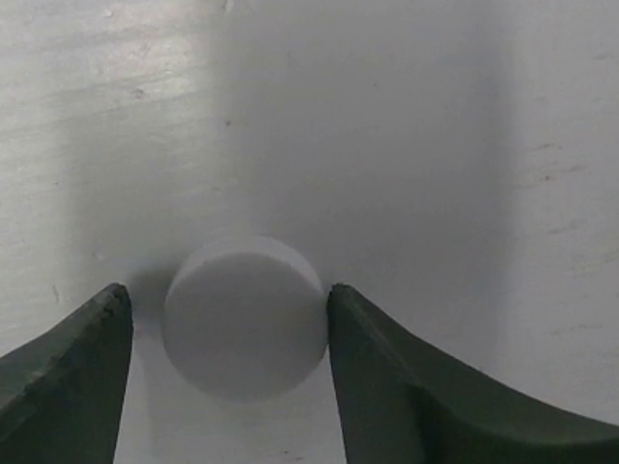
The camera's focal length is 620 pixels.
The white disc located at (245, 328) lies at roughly 14.4 centimeters from the camera.
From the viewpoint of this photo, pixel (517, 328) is 16.1 centimeters away.
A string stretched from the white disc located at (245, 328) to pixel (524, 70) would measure 8.6 centimeters.
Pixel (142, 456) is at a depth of 16.0 centimeters.
